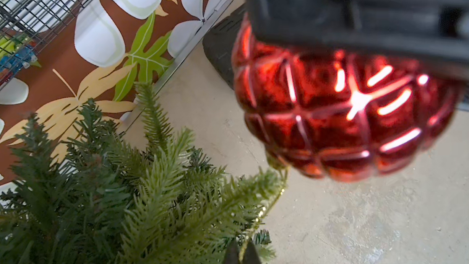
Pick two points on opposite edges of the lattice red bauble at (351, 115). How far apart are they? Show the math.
Real span ≈ 4.4 cm
Opposite edges: (235, 86), (437, 137)
Apparent span = √((437 - 235)² + (137 - 86)²) = 208 px
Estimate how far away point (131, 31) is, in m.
0.498
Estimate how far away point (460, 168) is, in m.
0.366
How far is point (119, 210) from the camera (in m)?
0.149
